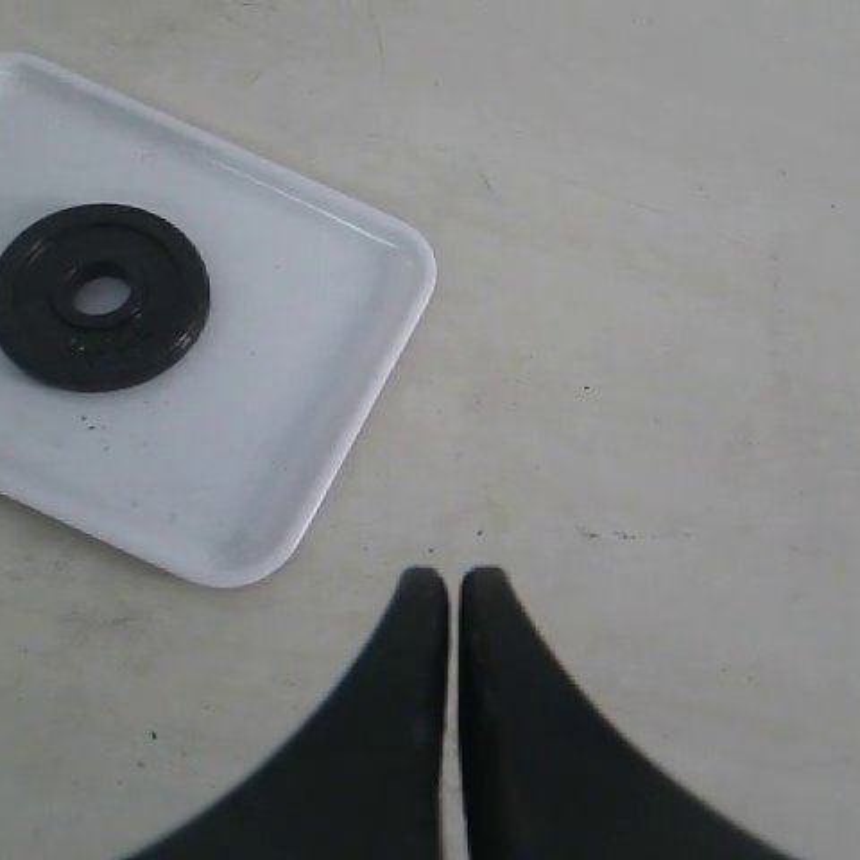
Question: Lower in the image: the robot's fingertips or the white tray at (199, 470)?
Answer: the robot's fingertips

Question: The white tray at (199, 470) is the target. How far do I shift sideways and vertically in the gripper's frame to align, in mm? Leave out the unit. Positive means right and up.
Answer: (-111, -89)

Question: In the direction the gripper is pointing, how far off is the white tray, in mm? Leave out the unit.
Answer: 240

